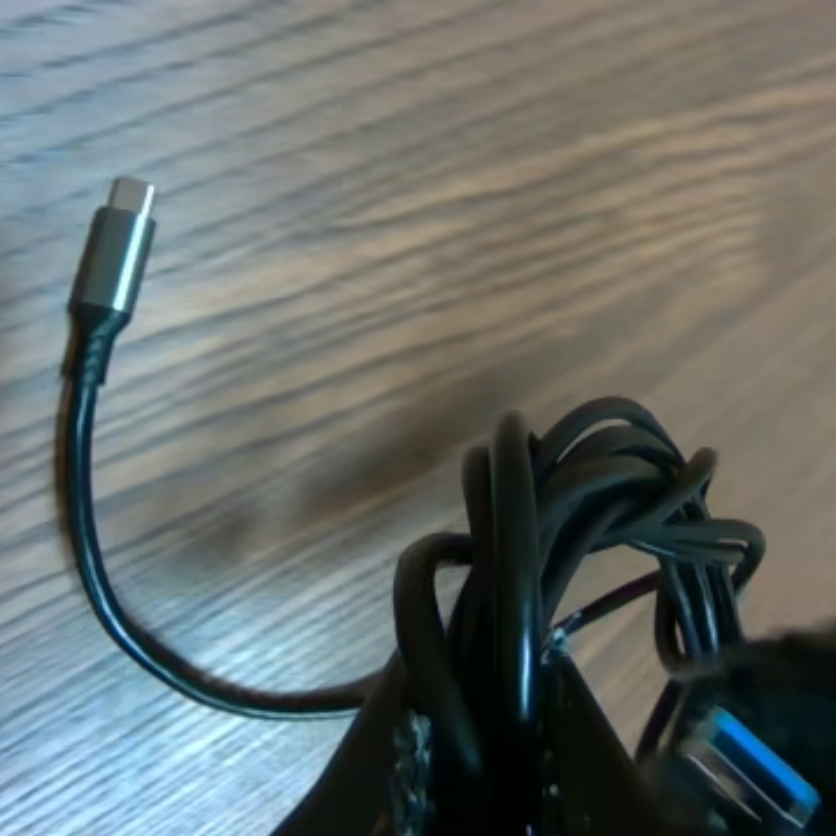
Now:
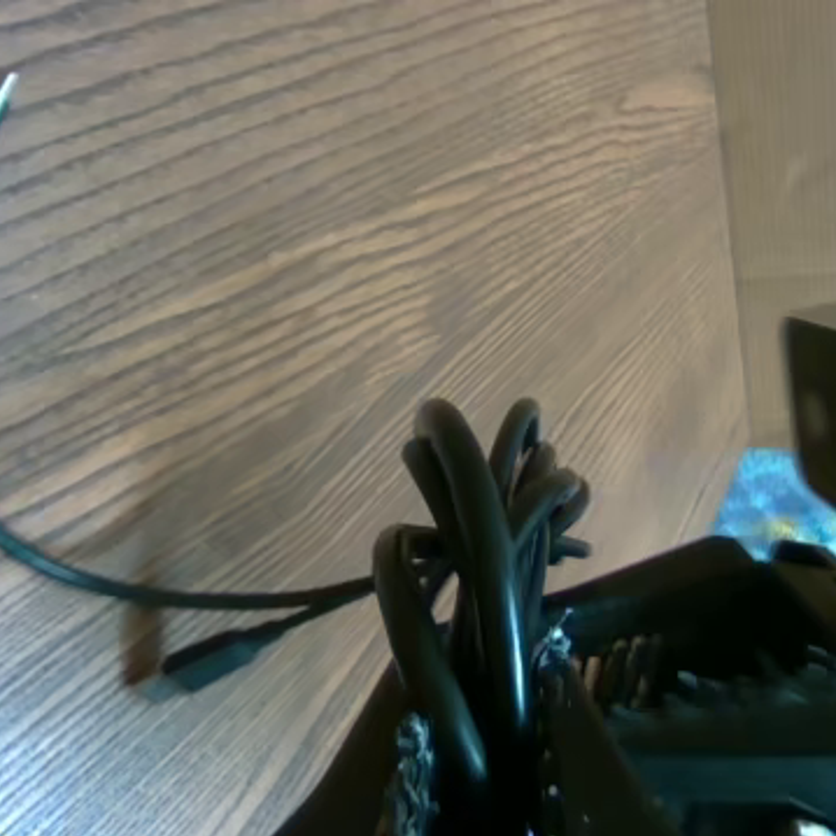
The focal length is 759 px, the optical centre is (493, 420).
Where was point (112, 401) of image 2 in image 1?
[383, 288]
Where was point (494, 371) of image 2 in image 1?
[831, 319]
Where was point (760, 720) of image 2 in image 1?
moved
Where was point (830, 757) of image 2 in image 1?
moved
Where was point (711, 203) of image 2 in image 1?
out of view
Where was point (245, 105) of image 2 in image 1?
out of view
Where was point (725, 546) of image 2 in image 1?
moved
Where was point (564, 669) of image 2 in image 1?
on the gripper
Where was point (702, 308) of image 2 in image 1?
out of view
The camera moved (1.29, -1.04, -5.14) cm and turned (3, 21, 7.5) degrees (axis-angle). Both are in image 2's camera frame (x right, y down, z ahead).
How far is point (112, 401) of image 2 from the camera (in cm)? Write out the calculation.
Same point in image 1: (383, 288)
Lens distortion: small
Corrected for the turn = (383, 288) rotated by (-3, -21, -7.5) degrees = (54, 351)
Disparity in x = 54 − 112 = -58 px
Pixels from centre = 54 − 493 = -439 px
Depth = (focal length × move right − pixels from centre × move ahead) / disparity = (759 × 1.29 − (-439) × (-5.14)) / (-58) = (979.11 − 2256.46) / (-58) = -1277.35 / (-58) = 22.0 cm
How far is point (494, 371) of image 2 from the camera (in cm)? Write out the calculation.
Same point in image 1: (831, 319)
Lens distortion: small
Corrected for the turn = (831, 319) rotated by (-3, -21, -7.5) degrees = (521, 344)
Disparity in x = 521 − 494 = 27 px
Pixels from centre = 521 − 493 = 28 px
Depth = (focal length × move right − pixels from centre × move ahead) / disparity = (759 × 1.29 − 28 × (-5.14)) / 27 = (979.11 − (-143.92)) / 27 = 1123.03 / 27 = 41.6 cm
